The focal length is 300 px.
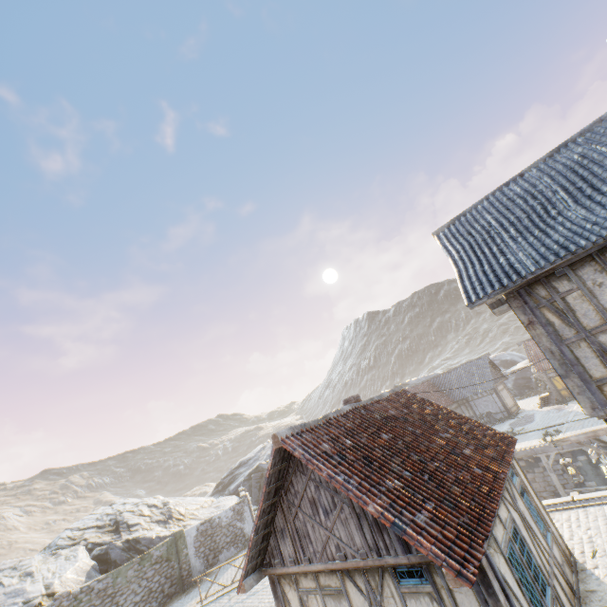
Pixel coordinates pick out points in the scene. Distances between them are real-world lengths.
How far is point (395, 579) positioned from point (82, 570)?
23.0 m

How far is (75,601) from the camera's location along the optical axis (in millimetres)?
15953

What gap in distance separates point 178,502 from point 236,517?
40.7 feet

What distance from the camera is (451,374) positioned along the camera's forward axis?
1350 inches

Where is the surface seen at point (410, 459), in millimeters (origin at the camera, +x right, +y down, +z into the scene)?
(2675, 3912, 7609)

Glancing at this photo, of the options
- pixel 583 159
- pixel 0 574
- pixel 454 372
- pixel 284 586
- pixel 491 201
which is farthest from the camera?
pixel 454 372

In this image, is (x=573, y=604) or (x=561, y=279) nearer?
(x=561, y=279)

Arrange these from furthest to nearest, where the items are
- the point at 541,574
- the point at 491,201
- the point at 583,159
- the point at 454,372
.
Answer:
the point at 454,372 → the point at 491,201 → the point at 583,159 → the point at 541,574

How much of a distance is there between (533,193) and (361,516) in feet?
29.6

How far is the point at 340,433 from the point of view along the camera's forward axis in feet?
26.5

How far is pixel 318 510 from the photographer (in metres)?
7.13

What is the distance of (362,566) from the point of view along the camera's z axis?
20.6 feet

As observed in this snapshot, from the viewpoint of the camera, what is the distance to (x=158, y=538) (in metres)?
21.7

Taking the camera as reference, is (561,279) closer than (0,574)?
Yes

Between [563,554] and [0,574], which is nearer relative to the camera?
[563,554]

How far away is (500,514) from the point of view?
6715 millimetres

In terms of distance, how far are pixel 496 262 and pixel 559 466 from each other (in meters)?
17.9

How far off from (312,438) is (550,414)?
26.3m

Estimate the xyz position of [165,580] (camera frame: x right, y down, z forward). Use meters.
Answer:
(-8.60, 17.30, 18.92)

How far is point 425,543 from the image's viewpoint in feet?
16.5

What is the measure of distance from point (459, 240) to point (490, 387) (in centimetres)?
2653

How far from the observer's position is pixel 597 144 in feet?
24.2

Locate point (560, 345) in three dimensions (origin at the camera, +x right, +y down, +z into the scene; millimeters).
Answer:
(5445, 896, 6441)
